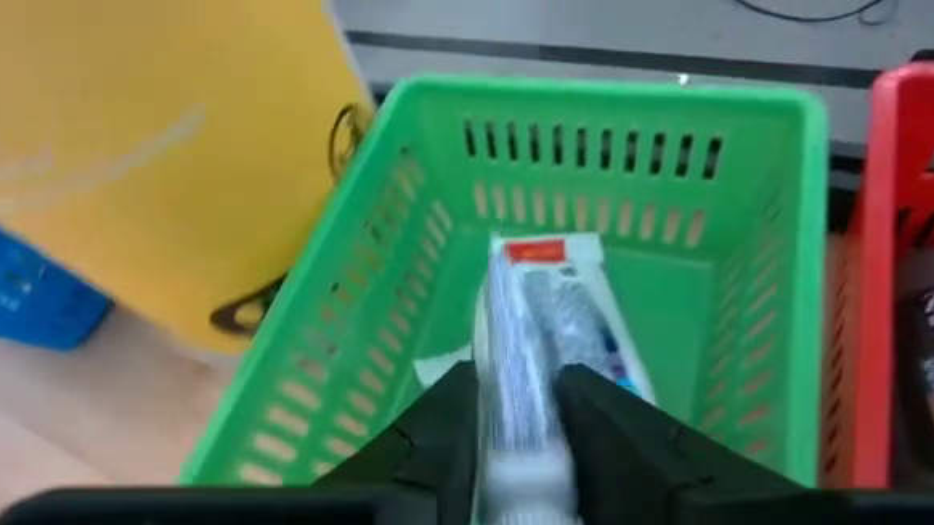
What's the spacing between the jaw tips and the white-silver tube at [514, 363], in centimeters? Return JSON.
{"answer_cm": 1.0}
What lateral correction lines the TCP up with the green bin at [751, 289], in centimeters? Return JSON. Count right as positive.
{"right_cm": 6.2}
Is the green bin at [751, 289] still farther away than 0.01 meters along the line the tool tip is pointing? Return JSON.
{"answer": true}
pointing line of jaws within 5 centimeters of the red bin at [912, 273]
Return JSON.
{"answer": false}
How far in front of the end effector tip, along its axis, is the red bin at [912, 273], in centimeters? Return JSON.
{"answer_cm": 3.3}
